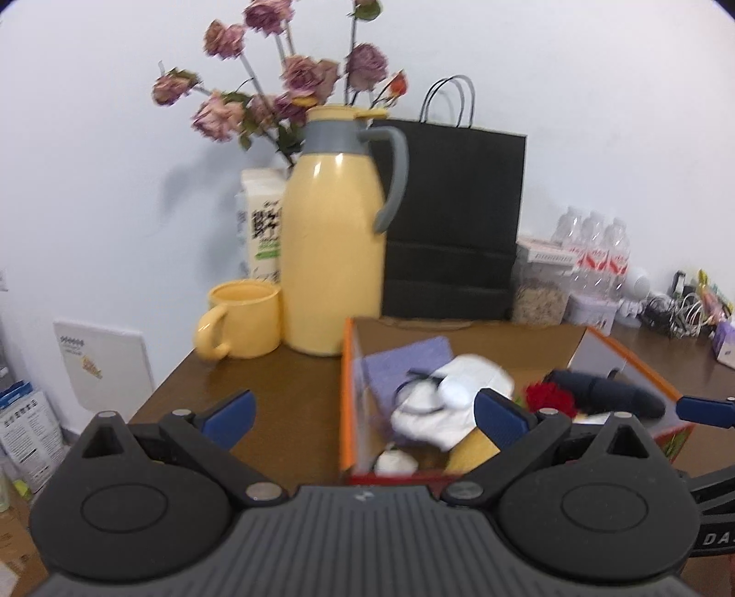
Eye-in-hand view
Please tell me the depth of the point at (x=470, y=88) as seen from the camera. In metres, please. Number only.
0.533
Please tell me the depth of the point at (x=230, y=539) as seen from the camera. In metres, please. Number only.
0.044
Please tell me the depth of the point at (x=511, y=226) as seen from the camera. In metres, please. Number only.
0.506
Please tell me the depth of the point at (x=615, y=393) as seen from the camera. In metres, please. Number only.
0.247
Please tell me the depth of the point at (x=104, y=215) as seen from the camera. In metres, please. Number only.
0.646
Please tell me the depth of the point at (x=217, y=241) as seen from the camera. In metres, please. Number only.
0.660
